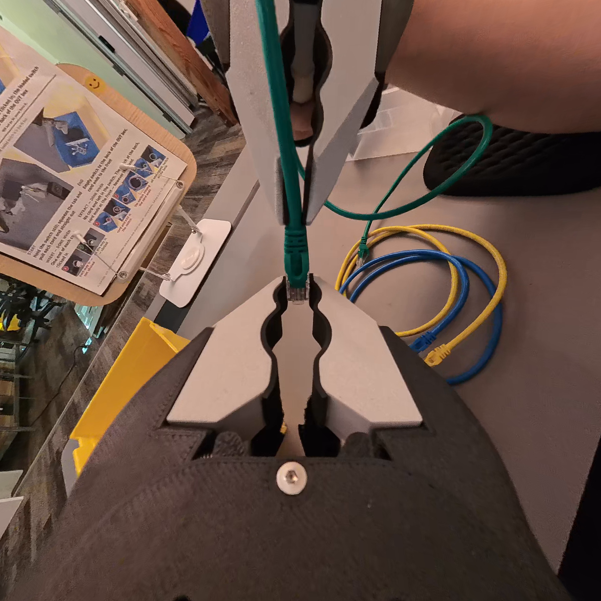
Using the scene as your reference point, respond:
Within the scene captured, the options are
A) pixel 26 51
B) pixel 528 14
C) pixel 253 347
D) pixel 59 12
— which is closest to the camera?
pixel 253 347

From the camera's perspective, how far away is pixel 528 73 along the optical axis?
7.54 inches

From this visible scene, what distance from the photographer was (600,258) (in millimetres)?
219

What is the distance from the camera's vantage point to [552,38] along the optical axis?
179 mm

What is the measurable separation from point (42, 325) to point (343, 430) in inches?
214.28

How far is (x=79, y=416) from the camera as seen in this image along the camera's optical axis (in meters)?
2.22

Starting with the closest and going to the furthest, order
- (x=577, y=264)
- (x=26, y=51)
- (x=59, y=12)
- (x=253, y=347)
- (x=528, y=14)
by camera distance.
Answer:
(x=253, y=347), (x=528, y=14), (x=577, y=264), (x=26, y=51), (x=59, y=12)

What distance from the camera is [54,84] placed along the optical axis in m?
0.38

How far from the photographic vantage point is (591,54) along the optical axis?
179 millimetres

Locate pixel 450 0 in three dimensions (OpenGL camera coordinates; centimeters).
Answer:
(10.3, 20.5, -17.4)

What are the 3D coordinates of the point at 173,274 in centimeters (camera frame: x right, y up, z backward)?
(-31.9, 6.6, -63.6)

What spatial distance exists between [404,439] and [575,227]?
309 millimetres

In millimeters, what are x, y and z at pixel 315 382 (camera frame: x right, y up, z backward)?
(5, -24, -75)

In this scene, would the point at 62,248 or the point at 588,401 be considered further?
the point at 62,248

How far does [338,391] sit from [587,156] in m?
0.35

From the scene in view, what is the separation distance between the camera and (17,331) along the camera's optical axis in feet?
13.94

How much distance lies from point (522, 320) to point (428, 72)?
0.734 ft

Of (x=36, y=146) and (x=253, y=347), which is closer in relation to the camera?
(x=253, y=347)

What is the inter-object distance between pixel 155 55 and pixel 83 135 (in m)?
4.79

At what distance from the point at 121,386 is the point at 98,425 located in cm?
6.7

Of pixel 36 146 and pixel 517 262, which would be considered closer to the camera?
pixel 517 262

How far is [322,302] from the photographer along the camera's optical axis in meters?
0.11

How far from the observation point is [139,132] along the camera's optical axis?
440 mm
